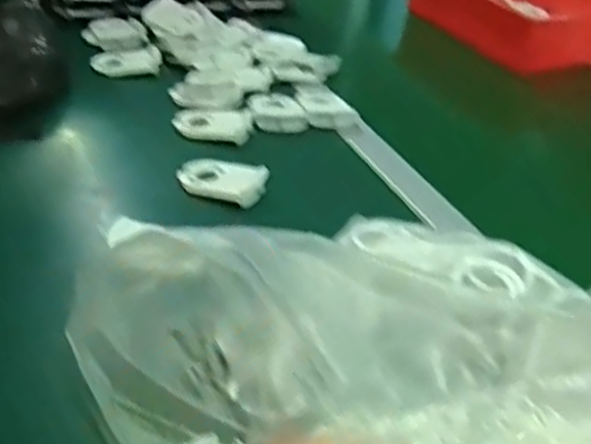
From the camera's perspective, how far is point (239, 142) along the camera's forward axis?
2.674ft

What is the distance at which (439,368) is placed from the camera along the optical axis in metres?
0.543

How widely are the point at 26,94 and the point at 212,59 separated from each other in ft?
0.852

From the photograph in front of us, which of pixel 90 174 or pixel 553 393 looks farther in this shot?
pixel 90 174

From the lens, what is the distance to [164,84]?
0.933m

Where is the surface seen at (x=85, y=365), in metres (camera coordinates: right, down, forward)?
(-0.143, 0.097, 0.507)

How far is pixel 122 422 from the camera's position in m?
0.492

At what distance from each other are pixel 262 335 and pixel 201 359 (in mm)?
48

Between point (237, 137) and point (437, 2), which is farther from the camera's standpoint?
point (437, 2)

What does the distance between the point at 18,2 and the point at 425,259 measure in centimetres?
64.6

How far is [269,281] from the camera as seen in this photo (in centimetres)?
52.7

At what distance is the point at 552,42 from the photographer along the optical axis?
1.084 meters

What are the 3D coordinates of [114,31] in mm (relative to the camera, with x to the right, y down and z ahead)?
(-256, -269, 1031)

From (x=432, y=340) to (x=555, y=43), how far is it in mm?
680

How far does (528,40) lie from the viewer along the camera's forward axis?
1.075m

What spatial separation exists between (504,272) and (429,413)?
22.7cm

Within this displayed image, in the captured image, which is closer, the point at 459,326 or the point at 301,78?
the point at 459,326

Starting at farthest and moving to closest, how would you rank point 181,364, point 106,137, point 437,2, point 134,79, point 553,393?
point 437,2, point 134,79, point 106,137, point 181,364, point 553,393

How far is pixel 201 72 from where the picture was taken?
0.942 m

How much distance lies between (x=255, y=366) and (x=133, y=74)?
54.7cm

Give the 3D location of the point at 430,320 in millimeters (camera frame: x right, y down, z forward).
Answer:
(95, 70, 561)

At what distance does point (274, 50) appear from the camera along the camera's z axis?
3.258 feet

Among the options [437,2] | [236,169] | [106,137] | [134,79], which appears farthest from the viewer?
[437,2]
